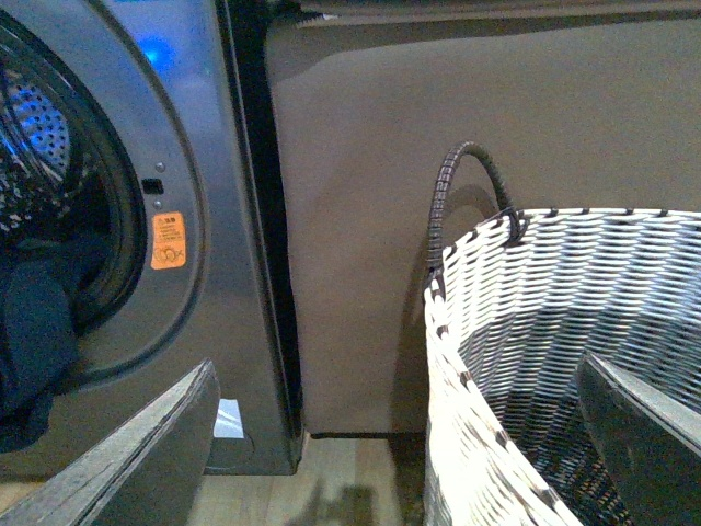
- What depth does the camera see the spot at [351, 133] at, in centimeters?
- 30 cm.
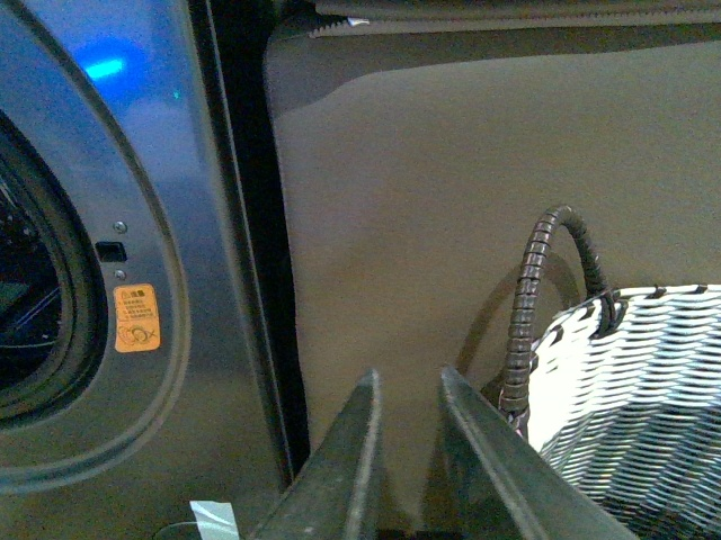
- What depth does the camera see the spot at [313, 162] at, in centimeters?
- 29 cm.
